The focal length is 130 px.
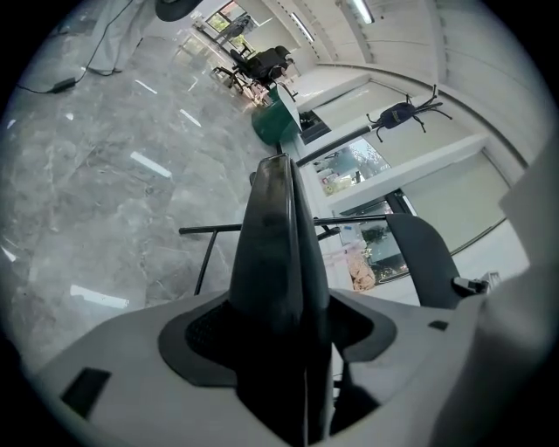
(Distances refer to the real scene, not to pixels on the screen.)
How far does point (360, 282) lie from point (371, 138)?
5.441ft

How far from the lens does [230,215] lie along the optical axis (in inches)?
28.51

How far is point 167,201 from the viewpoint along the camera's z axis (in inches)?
17.32

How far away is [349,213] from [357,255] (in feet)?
1.830

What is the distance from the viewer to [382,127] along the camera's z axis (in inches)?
26.23

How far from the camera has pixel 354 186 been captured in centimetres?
107.6

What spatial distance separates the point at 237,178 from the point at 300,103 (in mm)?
2888

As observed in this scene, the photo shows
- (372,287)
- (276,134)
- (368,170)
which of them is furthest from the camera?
(276,134)

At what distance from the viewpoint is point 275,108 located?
53.01 inches

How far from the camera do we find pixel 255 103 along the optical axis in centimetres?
201.8

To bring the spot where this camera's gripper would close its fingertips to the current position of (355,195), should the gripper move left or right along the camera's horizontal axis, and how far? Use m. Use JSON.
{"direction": "right", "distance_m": 0.656}

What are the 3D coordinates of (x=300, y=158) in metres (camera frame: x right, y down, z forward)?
(0.240, -0.885, 1.634)

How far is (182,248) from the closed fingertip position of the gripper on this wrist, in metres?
0.516

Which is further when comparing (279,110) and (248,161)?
(279,110)

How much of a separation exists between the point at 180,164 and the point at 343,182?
141.9cm

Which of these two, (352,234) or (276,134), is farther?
(276,134)

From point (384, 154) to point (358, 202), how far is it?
67.7cm

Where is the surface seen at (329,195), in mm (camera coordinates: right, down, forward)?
(469, -293, 1236)

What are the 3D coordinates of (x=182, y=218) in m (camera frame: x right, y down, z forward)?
(-0.417, -0.026, 0.481)

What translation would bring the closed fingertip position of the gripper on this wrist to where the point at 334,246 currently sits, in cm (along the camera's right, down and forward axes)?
(41.5, 12.1, 89.2)

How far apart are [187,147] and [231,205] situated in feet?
1.403

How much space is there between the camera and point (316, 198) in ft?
4.157

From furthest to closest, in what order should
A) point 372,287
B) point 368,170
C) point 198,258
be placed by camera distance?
1. point 368,170
2. point 372,287
3. point 198,258

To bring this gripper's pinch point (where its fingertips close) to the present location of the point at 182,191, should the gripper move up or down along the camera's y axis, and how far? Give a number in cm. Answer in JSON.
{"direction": "up", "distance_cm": 20.6}

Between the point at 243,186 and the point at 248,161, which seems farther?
the point at 248,161

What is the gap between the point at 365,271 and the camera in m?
0.856

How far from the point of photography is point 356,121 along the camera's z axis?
133.2cm
